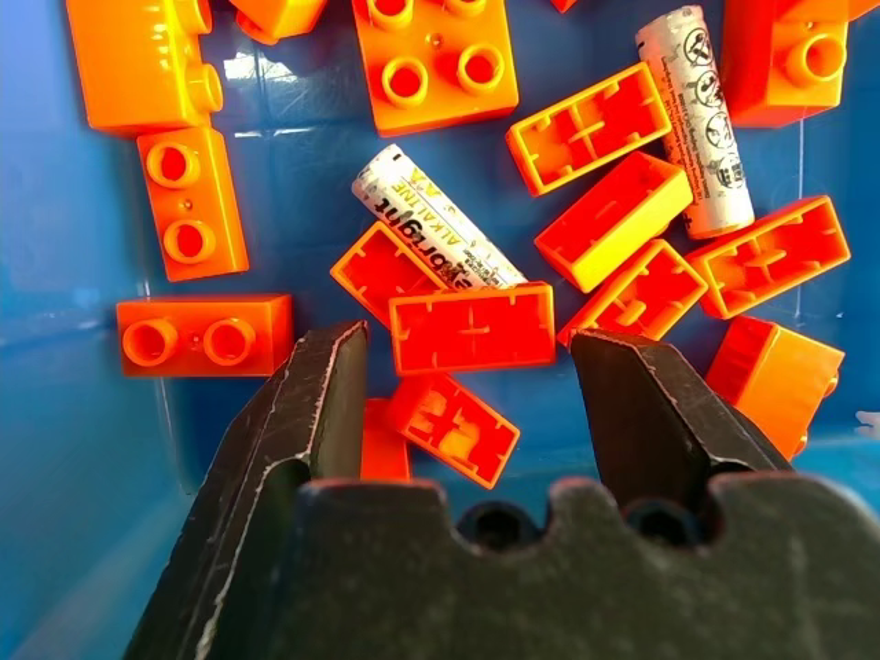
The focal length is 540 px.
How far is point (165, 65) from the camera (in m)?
0.11
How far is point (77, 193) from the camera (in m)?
0.11
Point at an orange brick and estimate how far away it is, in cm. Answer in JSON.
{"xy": [470, 330], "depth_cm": 11.5}
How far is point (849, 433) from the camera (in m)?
0.15
